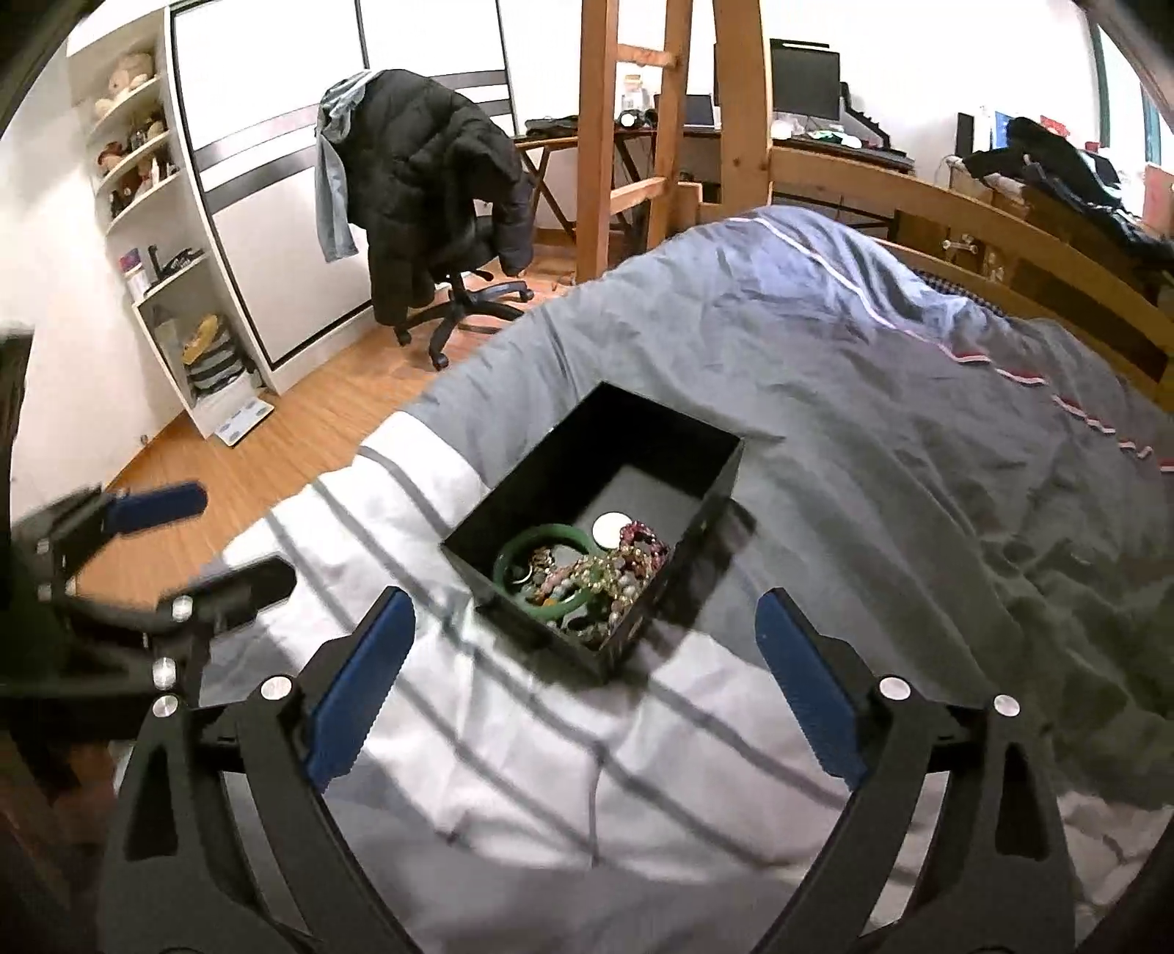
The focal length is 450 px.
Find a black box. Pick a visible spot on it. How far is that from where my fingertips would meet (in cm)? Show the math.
Where the fingertips would meet: pixel (591, 598), depth ≈ 12.9 cm
Black box: pixel (629, 455), depth ≈ 36.7 cm
Forward = object depth - fingertip depth = 36.7 - 12.9 = 23.8 cm
Right of the fingertips ≈ 3.3 cm
Down from the fingertips ≈ -5.1 cm
Distance = √(forward² + right² + down²) = √(23.8² + 3.3² + (-5.1)²) = 24.6 cm
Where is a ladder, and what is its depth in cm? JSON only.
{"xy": [658, 190], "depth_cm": 74.7}
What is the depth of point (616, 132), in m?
1.37
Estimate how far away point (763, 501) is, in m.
0.32
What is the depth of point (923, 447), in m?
0.32
